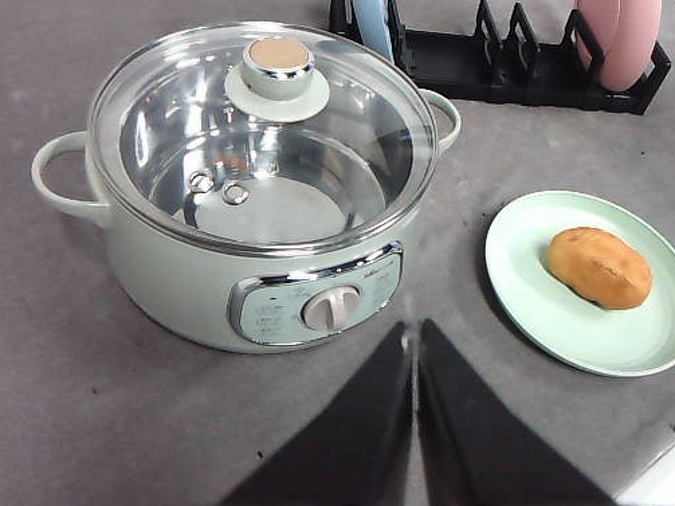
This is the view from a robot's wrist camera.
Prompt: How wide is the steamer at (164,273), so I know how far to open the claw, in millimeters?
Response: 264

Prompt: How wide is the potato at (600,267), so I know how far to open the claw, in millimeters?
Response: 63

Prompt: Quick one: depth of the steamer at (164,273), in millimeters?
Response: 388

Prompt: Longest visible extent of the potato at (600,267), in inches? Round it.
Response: 4

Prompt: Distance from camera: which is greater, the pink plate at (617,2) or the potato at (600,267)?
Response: pink plate

